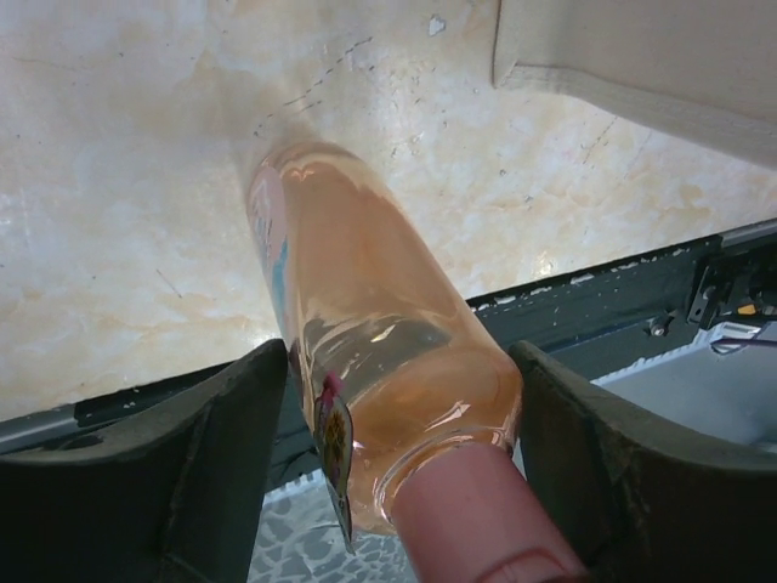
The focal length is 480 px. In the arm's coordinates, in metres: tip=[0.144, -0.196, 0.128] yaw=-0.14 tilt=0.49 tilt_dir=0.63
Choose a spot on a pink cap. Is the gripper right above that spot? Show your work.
Pink cap: pixel (470, 521)
Where the gripper would land: (316, 219)
Gap right in the picture ~ -0.011 m, after correcting for the viewing angle (in raw pixels, the point is right of the landing spot)
Gap up in the picture ~ 0.015 m, after correcting for the viewing angle (in raw pixels, the point is below the landing spot)
Picture right, in the arm's axes = (cos(yaw), sin(yaw)) = (cos(-0.14), sin(-0.14)) = (0.990, -0.140)
Picture up, in the arm's axes = (-sin(yaw), cos(yaw)) = (0.140, 0.990)
Move = gap right * picture right + gap up * picture up = -0.011 * (0.990, -0.140) + 0.015 * (0.140, 0.990) = (-0.009, 0.016) m
Goal = tip + move = (0.144, -0.196) + (-0.009, 0.016) = (0.135, -0.180) m
Length of the move = sqrt((-0.009)**2 + 0.016**2) = 0.018 m
Lined up (within 0.02 m)? 0.018 < 0.02, so yes
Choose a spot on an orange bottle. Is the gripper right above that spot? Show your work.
Orange bottle: pixel (410, 391)
Where the gripper would land: (316, 219)
Gap right in the picture ~ -0.011 m, after correcting for the viewing angle (in raw pixels, the point is right of the landing spot)
Gap up in the picture ~ 0.022 m, after correcting for the viewing angle (in raw pixels, the point is below the landing spot)
Picture right, in the arm's axes = (cos(yaw), sin(yaw)) = (cos(-0.14), sin(-0.14)) = (0.990, -0.140)
Picture up, in the arm's axes = (-sin(yaw), cos(yaw)) = (0.140, 0.990)
Move = gap right * picture right + gap up * picture up = -0.011 * (0.990, -0.140) + 0.022 * (0.140, 0.990) = (-0.008, 0.023) m
Goal = tip + move = (0.144, -0.196) + (-0.008, 0.023) = (0.136, -0.173) m
Length of the move = sqrt((-0.008)**2 + 0.023**2) = 0.024 m
Lined up (within 0.02 m)? 0.024 >= 0.02, so no
